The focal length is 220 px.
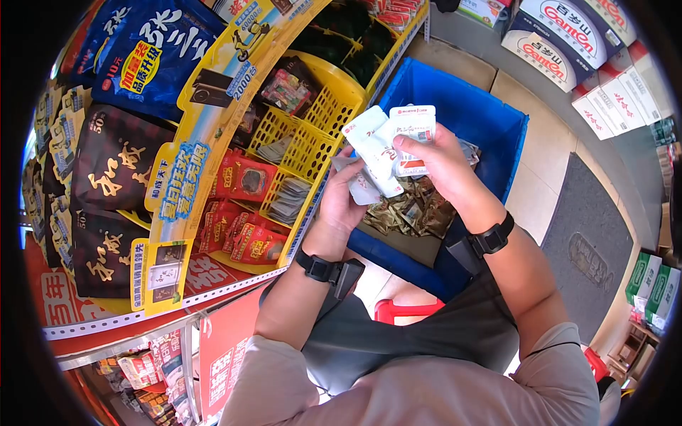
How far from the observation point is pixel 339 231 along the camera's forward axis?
344mm

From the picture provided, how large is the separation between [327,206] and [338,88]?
1.501 ft

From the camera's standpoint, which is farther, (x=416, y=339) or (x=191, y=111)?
(x=416, y=339)

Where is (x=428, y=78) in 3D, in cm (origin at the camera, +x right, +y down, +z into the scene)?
(23.4, -41.4, 57.6)

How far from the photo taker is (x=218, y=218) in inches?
20.52

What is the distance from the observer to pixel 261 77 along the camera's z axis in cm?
25.5

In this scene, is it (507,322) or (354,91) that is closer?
(507,322)

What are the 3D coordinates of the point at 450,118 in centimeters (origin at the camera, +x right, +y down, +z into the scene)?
(36.1, -34.0, 71.2)

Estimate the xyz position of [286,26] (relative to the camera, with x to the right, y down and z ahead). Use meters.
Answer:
(-0.100, -0.269, 0.228)

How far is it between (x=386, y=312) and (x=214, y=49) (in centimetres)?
90.5

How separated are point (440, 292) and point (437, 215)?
0.350m

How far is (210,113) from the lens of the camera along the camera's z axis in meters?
0.212

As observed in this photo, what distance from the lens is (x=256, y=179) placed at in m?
0.586

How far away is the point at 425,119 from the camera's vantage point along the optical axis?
297 mm

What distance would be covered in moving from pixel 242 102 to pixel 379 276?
2.650 feet

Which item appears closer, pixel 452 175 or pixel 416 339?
pixel 452 175

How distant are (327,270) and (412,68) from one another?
0.627 m

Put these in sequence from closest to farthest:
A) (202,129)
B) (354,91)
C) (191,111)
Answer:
(191,111) → (202,129) → (354,91)

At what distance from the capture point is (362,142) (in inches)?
12.36

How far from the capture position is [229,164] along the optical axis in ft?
1.762

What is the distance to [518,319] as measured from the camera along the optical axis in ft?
0.831

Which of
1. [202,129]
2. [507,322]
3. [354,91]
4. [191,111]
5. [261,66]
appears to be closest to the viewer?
[191,111]

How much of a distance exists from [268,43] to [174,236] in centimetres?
30.6
